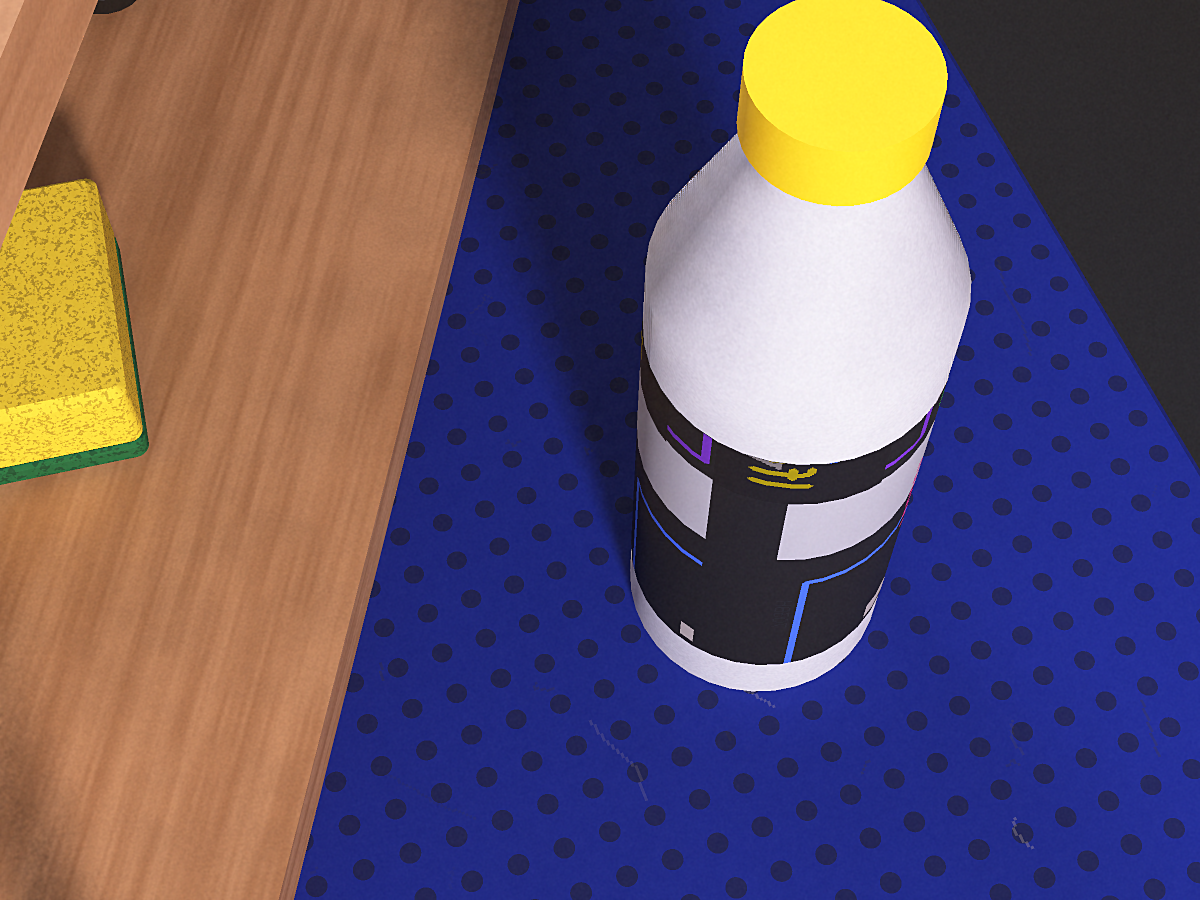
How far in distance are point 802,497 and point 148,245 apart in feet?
0.637

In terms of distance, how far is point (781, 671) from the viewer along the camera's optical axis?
1.344 ft

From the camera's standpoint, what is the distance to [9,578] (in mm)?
414

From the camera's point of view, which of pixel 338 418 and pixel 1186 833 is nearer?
pixel 1186 833

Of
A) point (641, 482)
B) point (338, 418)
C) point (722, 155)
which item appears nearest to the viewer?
point (722, 155)

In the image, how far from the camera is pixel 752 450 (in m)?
0.328

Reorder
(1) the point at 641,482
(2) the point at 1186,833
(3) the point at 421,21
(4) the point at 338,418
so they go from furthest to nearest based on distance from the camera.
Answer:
(3) the point at 421,21 > (4) the point at 338,418 > (2) the point at 1186,833 > (1) the point at 641,482

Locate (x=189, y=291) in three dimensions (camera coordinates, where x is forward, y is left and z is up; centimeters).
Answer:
(45.0, 9.6, 3.7)

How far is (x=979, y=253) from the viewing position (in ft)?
1.561

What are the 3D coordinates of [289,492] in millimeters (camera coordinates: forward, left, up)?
(425, 69, -9)

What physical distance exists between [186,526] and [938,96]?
0.210m

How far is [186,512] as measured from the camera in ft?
1.385

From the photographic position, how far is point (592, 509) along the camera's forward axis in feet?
1.444

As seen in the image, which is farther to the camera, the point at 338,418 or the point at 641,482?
the point at 338,418

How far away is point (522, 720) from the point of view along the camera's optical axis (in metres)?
0.415

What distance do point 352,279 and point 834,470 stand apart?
0.162 meters

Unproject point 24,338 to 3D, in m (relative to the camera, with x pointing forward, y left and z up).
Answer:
(0.411, 0.123, 0.024)

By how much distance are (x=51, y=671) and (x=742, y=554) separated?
15.1cm

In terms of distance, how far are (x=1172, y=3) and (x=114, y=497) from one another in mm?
1480

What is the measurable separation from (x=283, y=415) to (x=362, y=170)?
7.1 centimetres

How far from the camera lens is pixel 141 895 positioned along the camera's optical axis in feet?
1.248

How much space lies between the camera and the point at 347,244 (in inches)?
18.01
